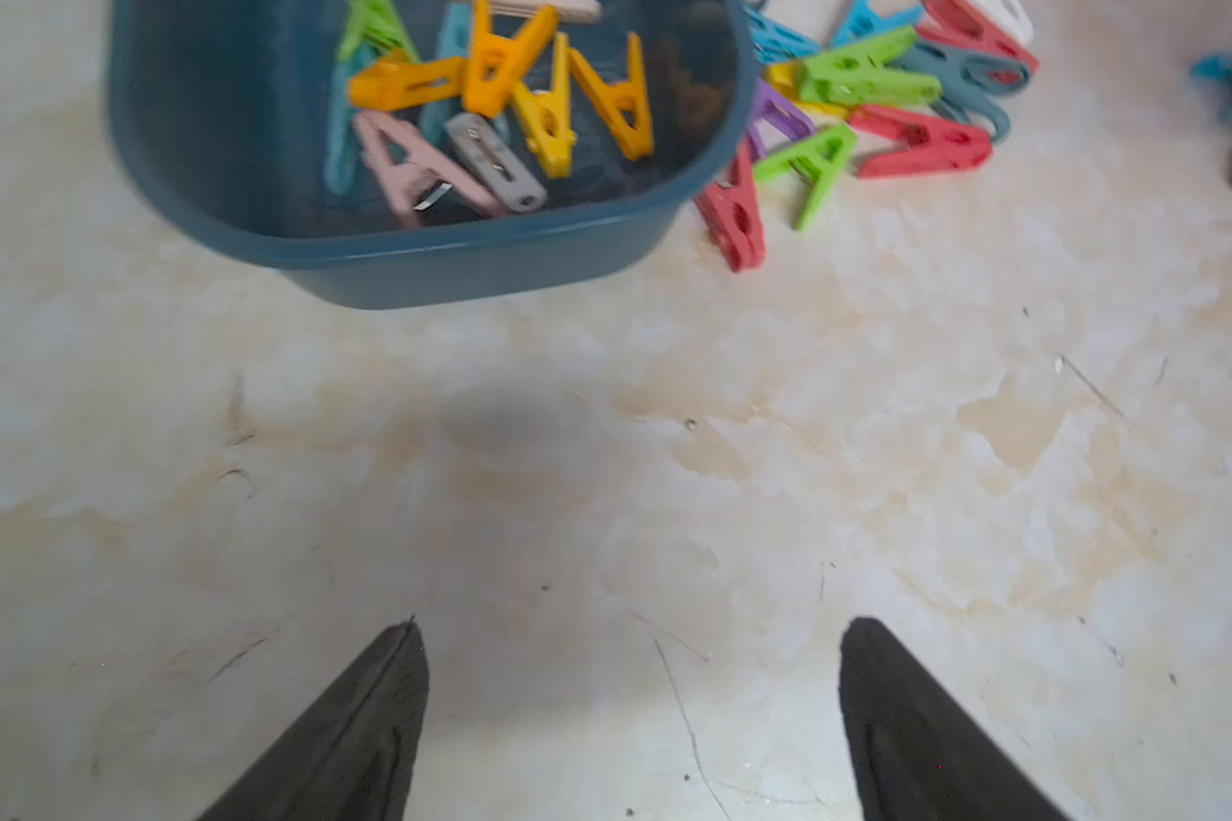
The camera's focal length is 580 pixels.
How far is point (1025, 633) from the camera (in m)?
0.186
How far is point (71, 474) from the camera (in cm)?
17.0
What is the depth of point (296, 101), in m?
0.210
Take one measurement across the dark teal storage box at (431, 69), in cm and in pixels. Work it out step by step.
Actual size ≈ 15.9 cm
Opposite edges: (109, 69), (754, 69)
Apparent size = 754 - 109 = 645 px
